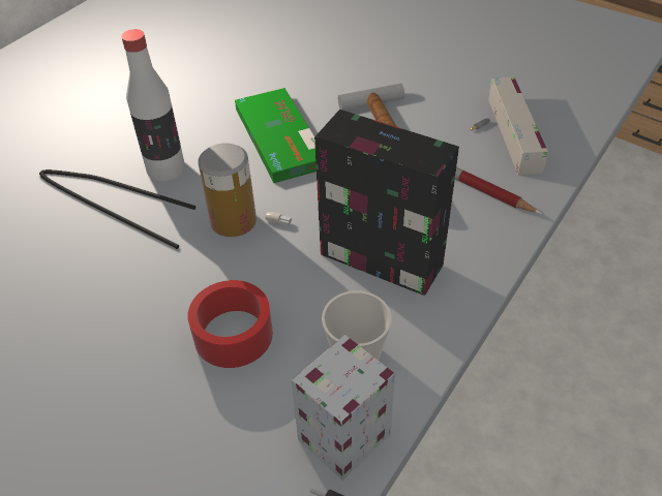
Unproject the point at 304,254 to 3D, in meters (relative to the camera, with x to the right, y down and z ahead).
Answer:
(-0.036, 0.009, 0.996)

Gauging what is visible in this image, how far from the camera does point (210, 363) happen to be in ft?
2.871

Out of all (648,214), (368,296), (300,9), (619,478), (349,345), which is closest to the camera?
(349,345)

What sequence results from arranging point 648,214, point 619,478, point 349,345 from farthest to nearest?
point 648,214 → point 619,478 → point 349,345

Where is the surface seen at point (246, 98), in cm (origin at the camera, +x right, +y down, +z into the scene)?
(-14.1, -25.0, 121.3)

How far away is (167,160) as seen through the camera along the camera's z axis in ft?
3.553

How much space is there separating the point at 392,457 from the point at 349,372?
134mm

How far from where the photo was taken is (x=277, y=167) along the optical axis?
1.089 m

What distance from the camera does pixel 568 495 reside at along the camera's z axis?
5.645 ft

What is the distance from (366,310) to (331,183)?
0.161 m

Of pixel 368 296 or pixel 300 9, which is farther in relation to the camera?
pixel 300 9

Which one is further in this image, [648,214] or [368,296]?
[648,214]

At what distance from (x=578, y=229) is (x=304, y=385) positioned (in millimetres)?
1817

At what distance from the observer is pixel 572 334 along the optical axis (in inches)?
80.35

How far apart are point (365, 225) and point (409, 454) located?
28.0 cm

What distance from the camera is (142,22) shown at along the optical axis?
4.712 ft

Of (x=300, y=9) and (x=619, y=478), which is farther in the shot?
(x=619, y=478)

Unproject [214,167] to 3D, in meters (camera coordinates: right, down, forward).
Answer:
(-0.151, -0.104, 0.938)

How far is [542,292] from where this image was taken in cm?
214.6

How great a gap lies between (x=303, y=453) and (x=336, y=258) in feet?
0.934

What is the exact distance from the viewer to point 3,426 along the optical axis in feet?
2.705

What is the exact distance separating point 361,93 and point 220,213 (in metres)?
0.367

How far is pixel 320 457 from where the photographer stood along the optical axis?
2.559 feet
